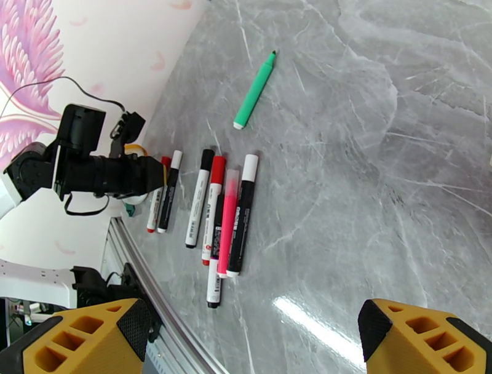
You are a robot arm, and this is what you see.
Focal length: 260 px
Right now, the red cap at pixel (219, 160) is 27.7 cm from the gripper tips.
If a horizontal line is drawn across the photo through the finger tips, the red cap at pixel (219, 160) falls above it.
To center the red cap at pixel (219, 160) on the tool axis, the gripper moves 4.7 cm left and 4.1 cm down.
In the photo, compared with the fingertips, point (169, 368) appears lower.
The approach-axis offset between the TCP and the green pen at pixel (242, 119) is 28.2 cm.
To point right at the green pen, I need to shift 1.6 cm left and 1.2 cm up.
